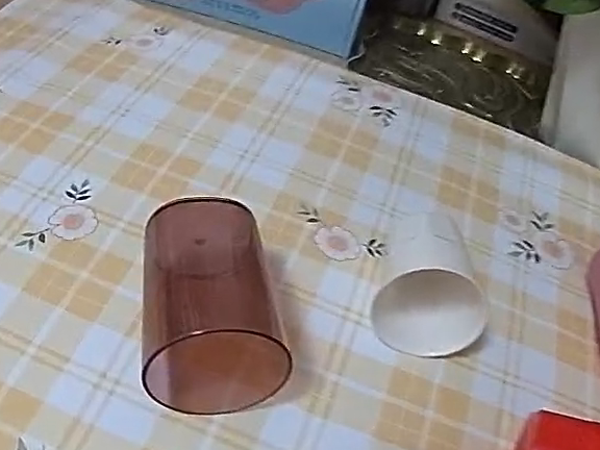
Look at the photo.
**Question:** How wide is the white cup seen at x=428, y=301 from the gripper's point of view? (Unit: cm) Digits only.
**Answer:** 5.9

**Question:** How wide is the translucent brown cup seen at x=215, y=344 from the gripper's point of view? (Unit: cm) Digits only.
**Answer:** 6.1

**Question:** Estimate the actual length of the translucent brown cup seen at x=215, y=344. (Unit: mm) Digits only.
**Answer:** 109

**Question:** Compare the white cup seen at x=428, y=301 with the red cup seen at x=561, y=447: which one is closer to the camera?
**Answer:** red cup

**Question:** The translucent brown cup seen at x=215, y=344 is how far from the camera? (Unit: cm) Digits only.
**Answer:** 29.2

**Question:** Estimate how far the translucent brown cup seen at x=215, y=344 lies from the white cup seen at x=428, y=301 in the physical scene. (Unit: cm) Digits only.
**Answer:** 12.9

